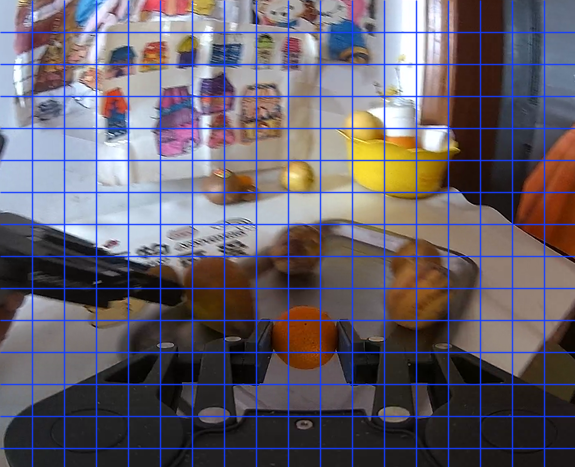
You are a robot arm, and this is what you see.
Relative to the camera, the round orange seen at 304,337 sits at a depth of 123 mm.
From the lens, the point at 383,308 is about 247 mm away.
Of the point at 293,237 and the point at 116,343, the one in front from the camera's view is the point at 116,343.
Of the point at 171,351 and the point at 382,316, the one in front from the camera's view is the point at 171,351.
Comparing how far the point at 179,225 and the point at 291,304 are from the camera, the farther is the point at 179,225.
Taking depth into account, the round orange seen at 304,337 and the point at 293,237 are 159 mm apart.
